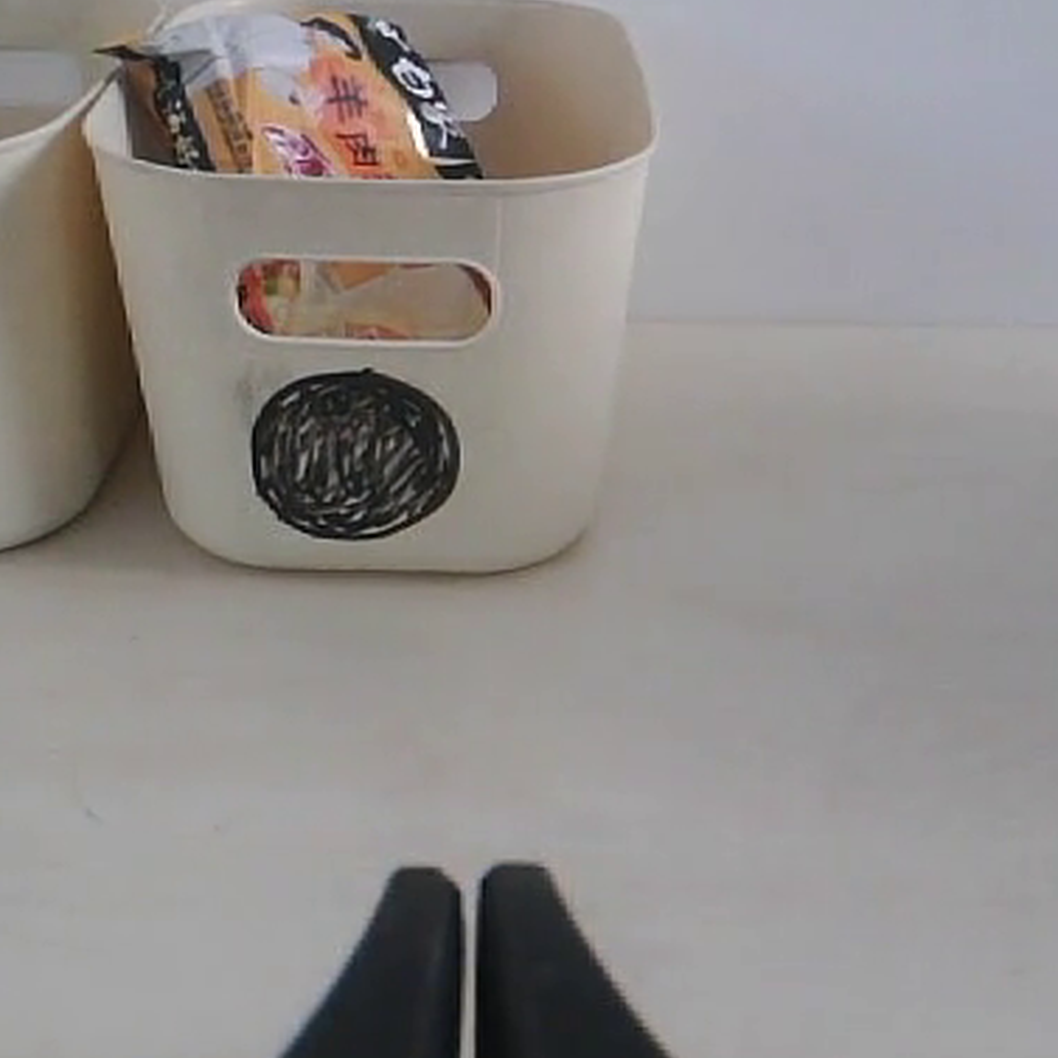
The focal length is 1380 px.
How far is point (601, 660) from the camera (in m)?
0.452
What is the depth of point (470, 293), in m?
0.440
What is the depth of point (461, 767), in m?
0.407
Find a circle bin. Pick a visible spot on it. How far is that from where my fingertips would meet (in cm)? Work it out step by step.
Where the fingertips would meet: pixel (480, 958), depth ≈ 12.0 cm
Circle bin: pixel (470, 461), depth ≈ 46.0 cm
Forward = object depth - fingertip depth = 46.0 - 12.0 = 34.0 cm
Right of the fingertips ≈ -0.5 cm
Down from the fingertips ≈ -7.5 cm
Distance = √(forward² + right² + down²) = √(34.0² + (-0.5)² + (-7.5)²) = 34.8 cm
